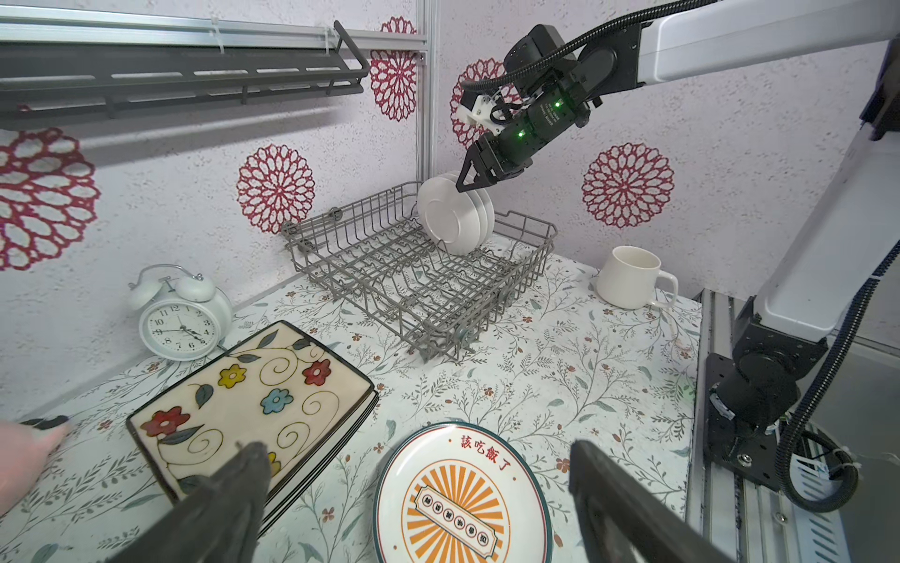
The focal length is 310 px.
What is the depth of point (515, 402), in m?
0.451
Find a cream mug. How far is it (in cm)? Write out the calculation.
Location: (626, 278)
Opposite edges: (629, 309), (649, 251)
Size in pixels = √((649 − 629)² + (309 − 251)²) = 61 px
Real size ≈ 11.2 cm
Distance from the camera = focal length × real size / size in pixels = 310 × 11.2 / 61 = 56.9 cm
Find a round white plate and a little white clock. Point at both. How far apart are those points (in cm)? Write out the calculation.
Round white plate: at (448, 214), depth ≈ 70.2 cm
Little white clock: at (185, 317), depth ≈ 47.1 cm
Difference across the image ≈ 45.1 cm
Depth difference = 70.2 − 47.1 = 23.1 cm
Straight-line distance = √(difference across the image² + depth difference²) = √(45.1² + 23.1²) = 50.7 cm
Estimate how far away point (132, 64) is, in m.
0.391
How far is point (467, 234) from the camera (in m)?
0.701
